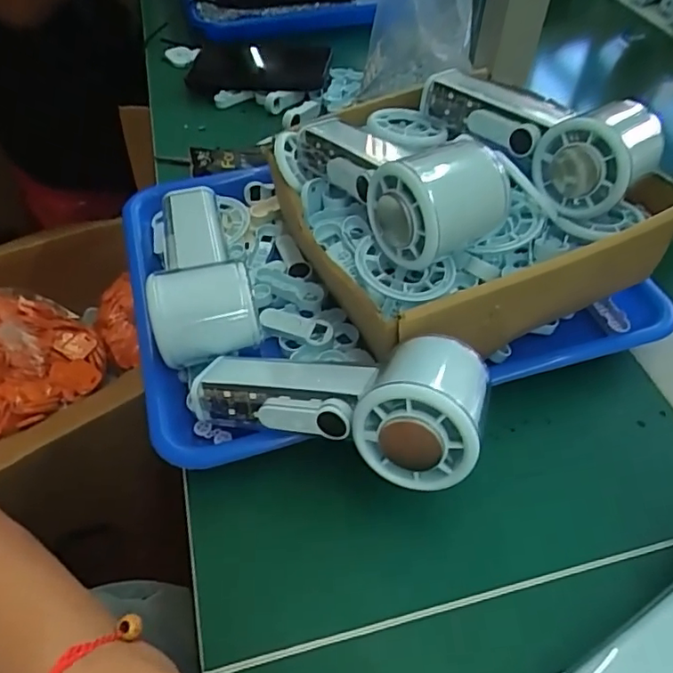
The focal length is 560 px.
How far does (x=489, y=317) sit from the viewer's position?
11.88 inches

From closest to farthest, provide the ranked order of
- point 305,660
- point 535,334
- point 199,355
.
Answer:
point 305,660 → point 199,355 → point 535,334

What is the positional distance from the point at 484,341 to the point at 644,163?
0.474 ft

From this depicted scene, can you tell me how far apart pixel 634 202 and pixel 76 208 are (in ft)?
2.97

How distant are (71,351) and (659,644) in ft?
2.14

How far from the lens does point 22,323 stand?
26.01 inches

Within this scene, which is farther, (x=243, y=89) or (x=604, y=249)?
(x=243, y=89)

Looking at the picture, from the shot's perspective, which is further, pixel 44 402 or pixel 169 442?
pixel 44 402

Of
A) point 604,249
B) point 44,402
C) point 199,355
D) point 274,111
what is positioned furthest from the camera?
point 44,402

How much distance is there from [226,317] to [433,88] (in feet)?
0.69

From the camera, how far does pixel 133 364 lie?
2.424ft

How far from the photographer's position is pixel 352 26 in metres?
0.64

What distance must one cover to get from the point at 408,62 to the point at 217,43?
0.23 m

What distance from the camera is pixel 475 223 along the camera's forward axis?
12.28 inches

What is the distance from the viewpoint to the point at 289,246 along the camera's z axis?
411 mm

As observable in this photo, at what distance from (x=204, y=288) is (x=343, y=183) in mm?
105

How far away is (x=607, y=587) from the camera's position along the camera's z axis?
0.910 ft

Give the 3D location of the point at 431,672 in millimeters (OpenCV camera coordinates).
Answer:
(44, 157, 260)

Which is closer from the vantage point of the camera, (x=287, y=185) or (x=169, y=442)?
(x=169, y=442)

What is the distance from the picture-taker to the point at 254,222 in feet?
1.41

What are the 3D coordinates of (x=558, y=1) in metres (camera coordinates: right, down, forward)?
(0.302, -0.456, 0.757)

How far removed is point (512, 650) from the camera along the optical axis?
0.26 metres

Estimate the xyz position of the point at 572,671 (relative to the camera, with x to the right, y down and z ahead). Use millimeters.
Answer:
(100, 142, 235)
